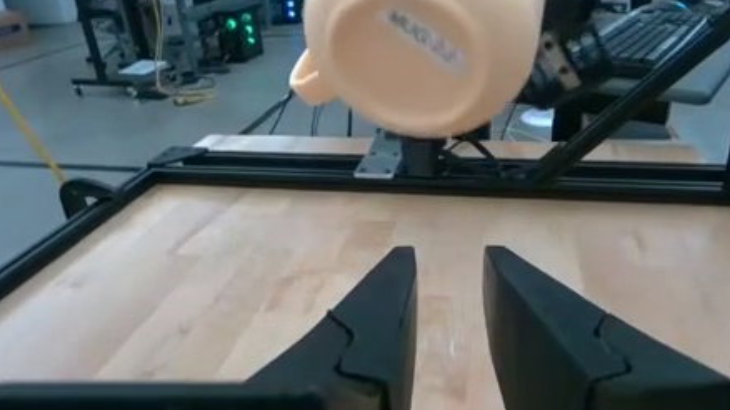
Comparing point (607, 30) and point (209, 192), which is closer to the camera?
point (209, 192)

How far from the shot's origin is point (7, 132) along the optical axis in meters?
3.803

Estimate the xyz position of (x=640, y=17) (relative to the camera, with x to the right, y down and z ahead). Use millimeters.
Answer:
(575, -391, 1065)

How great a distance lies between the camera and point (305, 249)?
57.5 cm

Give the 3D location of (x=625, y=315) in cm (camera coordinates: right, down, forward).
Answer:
(21.7, 9.2, 43.7)

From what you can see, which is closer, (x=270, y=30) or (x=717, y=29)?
(x=717, y=29)

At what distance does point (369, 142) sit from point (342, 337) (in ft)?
2.447

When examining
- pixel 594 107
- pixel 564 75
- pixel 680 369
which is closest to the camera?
pixel 680 369

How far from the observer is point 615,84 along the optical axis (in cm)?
78.5

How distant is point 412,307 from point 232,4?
17.761 feet

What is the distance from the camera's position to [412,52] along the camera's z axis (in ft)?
0.563

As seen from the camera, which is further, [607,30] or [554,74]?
[607,30]

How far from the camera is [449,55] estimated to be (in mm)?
169

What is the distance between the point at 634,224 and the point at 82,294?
22.08 inches

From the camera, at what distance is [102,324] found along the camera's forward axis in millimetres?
492

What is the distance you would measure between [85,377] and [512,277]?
0.438 m

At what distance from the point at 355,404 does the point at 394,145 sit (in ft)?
2.340

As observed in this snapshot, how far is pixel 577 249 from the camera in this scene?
52.7cm

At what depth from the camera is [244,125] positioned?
353.1 centimetres

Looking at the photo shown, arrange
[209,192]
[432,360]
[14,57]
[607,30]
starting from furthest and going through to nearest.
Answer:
[14,57], [607,30], [209,192], [432,360]

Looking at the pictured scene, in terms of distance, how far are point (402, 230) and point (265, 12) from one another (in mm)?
5568

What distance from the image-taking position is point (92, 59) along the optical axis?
4.651 metres

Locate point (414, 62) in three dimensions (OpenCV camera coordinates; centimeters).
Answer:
(1.6, -4.7, 17.3)
